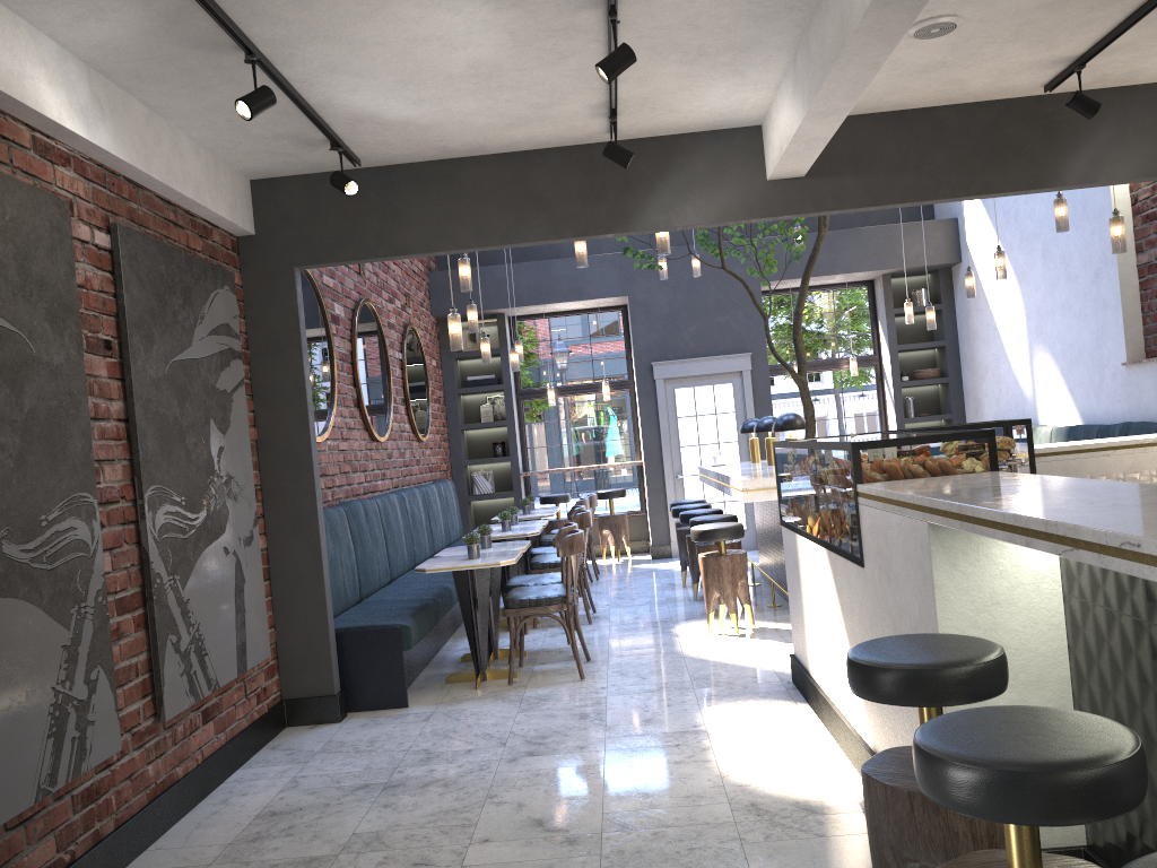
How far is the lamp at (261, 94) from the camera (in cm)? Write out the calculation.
Edges: (246, 57), (272, 106)
Real size ~ 21.2 cm
Size in the image = sqrt((272 - 246)**2 + (106 - 57)**2) = 55 px
Focal length ~ 1000 px
Depth = focal length * real size / size in the image = 1000 * 21.2 / 55 = 385.5 cm
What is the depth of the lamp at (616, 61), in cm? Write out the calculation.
Edges: (599, 76), (632, 48)
Real size ~ 15.9 cm
Size in the image = sqrt((632 - 599)**2 + (76 - 48)**2) = 43 px
Depth = focal length * real size / size in the image = 1000 * 15.9 / 43 = 369.8 cm
